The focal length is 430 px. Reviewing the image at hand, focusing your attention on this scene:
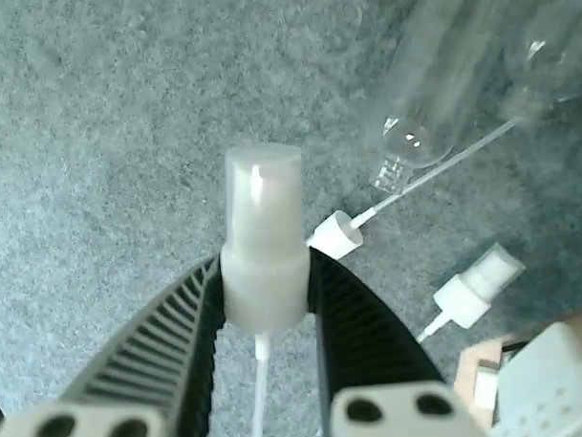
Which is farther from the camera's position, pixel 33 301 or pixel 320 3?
pixel 33 301

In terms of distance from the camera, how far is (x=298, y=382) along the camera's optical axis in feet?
0.94

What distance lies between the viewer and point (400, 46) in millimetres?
235

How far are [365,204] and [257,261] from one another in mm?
149

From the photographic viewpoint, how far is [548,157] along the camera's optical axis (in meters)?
0.21

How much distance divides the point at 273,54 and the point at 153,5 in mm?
109

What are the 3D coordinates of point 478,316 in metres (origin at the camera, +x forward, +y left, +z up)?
(0.225, -0.096, -0.050)

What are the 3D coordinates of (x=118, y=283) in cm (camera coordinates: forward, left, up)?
(35.1, 14.0, -5.3)

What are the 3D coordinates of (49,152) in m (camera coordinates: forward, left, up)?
(0.374, 0.211, 0.057)

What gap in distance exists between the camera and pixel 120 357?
89 millimetres

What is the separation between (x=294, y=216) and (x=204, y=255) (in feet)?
0.68

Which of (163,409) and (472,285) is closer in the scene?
(163,409)

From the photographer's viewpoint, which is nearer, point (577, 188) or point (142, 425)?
point (142, 425)

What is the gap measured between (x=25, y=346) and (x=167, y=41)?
323 mm

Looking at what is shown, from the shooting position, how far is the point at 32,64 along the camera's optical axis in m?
0.37

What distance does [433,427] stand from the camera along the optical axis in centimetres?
7.1

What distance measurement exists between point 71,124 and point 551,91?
34.3cm

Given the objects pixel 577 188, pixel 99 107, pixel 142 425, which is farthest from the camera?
pixel 99 107

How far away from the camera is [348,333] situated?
9.8cm

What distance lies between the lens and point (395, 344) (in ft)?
0.31

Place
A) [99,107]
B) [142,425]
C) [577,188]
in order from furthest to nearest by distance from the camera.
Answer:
[99,107]
[577,188]
[142,425]

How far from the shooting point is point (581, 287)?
211 millimetres

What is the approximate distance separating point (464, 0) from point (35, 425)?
0.24 meters
